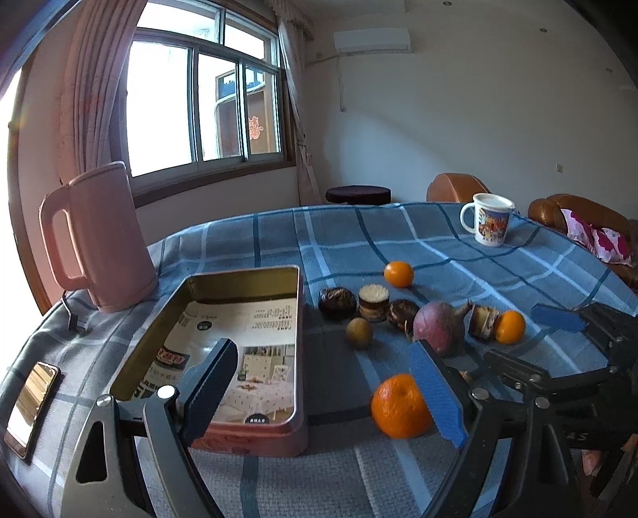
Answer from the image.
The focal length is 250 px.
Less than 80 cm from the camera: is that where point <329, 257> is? Yep
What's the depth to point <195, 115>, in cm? Roughly 114 cm
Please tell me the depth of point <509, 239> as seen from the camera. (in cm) Roughly 43 cm
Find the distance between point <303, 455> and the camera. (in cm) Roughly 13 cm
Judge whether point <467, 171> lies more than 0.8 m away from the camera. Yep
